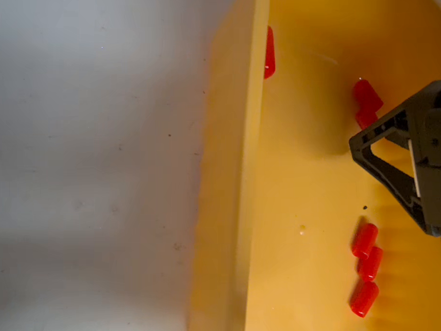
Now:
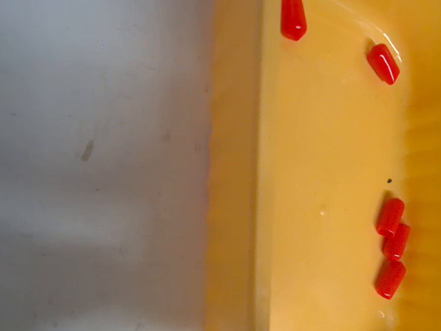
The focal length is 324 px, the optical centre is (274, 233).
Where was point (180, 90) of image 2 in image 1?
[85, 153]
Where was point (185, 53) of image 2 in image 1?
[87, 114]
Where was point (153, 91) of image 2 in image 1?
[54, 158]
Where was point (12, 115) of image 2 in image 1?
out of view
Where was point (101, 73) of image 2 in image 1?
out of view
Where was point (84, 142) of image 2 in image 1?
out of view
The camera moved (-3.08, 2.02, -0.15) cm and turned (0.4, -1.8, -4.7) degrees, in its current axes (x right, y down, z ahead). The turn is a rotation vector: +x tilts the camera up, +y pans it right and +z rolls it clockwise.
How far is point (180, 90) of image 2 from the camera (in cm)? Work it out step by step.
Same point in image 1: (85, 153)
Lens distortion: small, but non-square pixels can throw off triangulation
Estimated depth ≈ 13.5 cm
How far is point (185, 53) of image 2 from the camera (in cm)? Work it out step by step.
Same point in image 1: (87, 114)
Lens distortion: small, but non-square pixels can throw off triangulation
Estimated depth ≈ 13.5 cm
